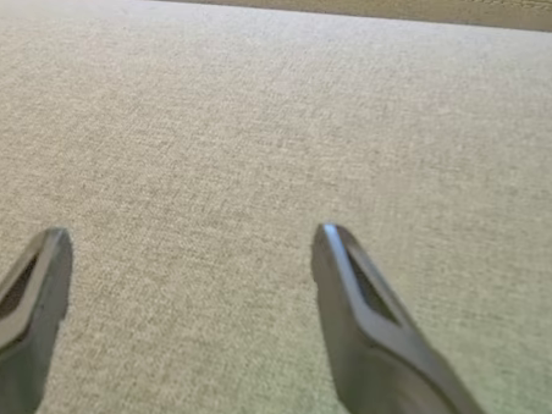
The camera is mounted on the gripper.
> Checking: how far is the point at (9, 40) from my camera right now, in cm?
Around 27.8cm.
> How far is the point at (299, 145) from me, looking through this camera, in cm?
Around 20.0cm.
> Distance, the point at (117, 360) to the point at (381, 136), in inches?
Around 4.6in.
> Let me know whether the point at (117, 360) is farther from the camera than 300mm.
No.
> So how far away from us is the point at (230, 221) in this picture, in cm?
Around 16.9cm.
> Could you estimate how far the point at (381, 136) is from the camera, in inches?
Around 8.1in.
